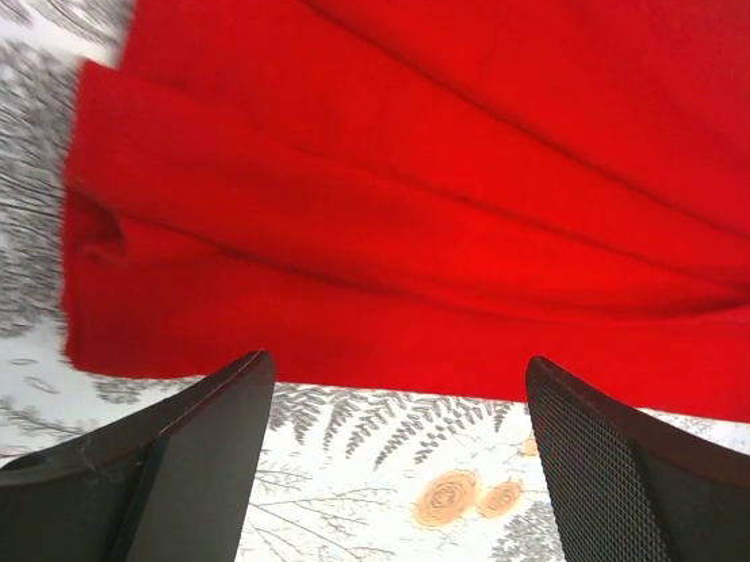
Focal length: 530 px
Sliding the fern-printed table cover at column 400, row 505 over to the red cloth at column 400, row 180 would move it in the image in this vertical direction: up.
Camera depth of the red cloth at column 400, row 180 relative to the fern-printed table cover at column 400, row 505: closer.
